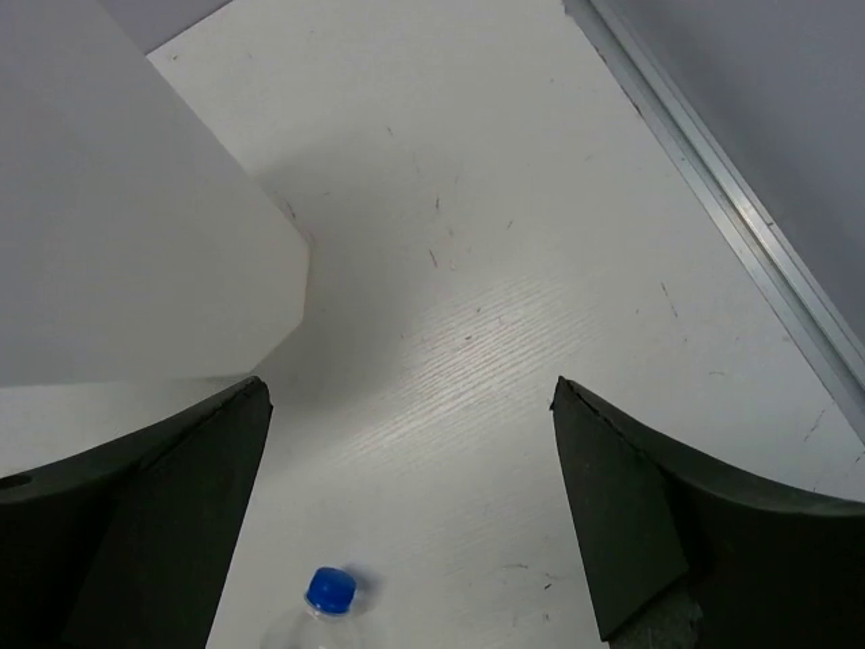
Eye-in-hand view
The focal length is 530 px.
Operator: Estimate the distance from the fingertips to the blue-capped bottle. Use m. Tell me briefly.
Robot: Around 0.314 m, I'd say.
